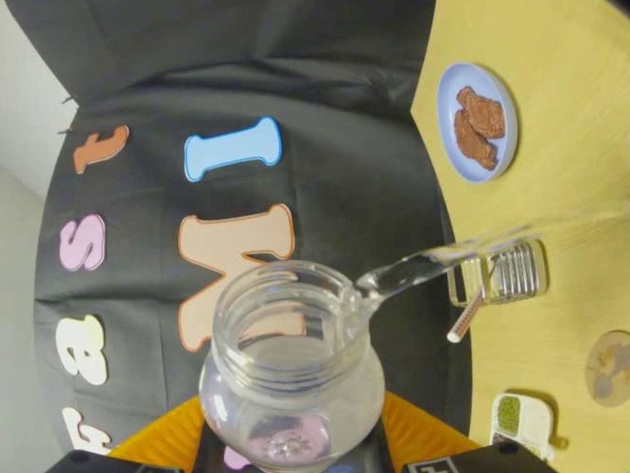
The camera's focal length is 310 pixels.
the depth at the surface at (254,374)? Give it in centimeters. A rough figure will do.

8 cm.

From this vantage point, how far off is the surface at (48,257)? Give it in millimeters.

819 mm.

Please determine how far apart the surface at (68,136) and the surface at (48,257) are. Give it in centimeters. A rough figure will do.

69 cm.

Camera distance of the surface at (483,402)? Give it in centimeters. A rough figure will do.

39 cm.

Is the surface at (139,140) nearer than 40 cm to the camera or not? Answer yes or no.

No.

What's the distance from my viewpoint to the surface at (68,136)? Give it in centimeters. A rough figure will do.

104 cm.

